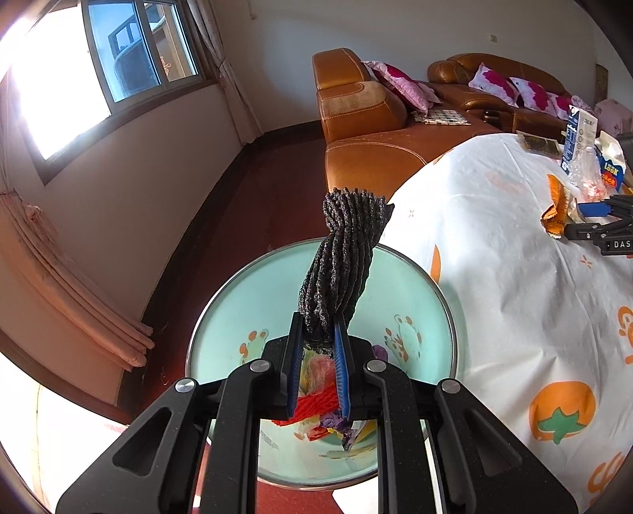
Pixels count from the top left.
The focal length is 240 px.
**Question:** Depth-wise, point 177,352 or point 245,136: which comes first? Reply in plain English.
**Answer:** point 177,352

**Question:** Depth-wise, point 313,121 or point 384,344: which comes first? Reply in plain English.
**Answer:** point 384,344

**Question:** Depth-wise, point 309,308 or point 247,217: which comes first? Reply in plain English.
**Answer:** point 309,308

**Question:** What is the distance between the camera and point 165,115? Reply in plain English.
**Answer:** Point 165,115 sits about 43.7 in away.

